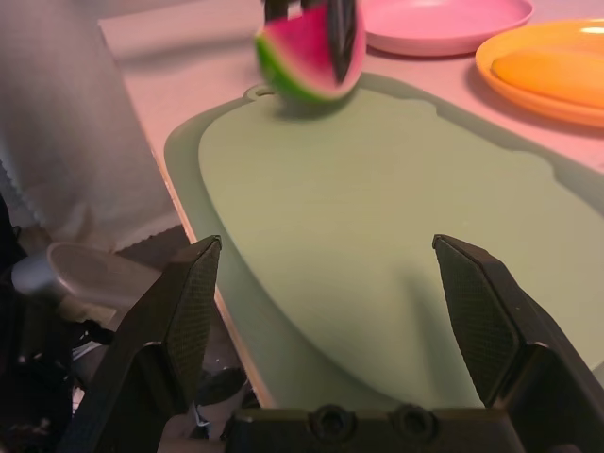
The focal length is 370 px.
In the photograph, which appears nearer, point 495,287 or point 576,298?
point 495,287

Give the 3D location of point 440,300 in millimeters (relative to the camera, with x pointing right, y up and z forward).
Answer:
(69, -36, 180)

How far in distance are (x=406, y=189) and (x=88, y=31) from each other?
963mm

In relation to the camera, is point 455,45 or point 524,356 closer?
point 524,356

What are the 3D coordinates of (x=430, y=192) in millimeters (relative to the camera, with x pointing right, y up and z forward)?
(84, 21, 232)

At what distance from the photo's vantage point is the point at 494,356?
0.088 meters

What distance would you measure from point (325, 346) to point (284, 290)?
3.8 cm

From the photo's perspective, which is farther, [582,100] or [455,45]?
[455,45]

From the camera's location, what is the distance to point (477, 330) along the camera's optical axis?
9.8 centimetres

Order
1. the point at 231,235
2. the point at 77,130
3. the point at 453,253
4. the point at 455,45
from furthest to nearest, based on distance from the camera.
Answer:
the point at 77,130 → the point at 455,45 → the point at 231,235 → the point at 453,253

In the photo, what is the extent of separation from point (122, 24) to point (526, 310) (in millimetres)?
711

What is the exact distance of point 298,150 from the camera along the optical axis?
0.280 meters

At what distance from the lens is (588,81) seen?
26.2cm

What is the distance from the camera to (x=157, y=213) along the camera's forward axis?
1.285 m

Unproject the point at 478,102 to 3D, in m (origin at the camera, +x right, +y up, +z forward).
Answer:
(0.149, 0.102, 0.303)

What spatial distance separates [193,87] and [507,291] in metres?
0.377

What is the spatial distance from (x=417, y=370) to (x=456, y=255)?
7.0 cm

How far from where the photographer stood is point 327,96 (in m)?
0.289

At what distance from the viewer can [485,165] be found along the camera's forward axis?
9.58 inches

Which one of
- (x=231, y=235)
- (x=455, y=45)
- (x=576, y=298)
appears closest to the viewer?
(x=576, y=298)

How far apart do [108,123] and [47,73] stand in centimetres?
17.6

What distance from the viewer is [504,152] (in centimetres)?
25.0

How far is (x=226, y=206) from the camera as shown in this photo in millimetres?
247
